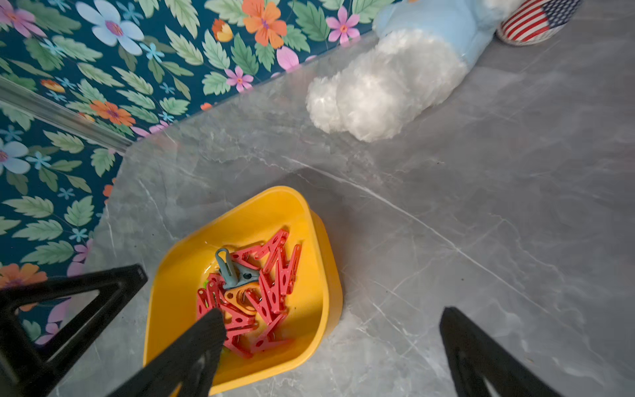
1. Estimate the position of the white plush bear with respect to the gripper's fingertips: three numbers x, y, z in inches, camera axes x forward, y right, z down.
(4.6, 4.1, -7.5)
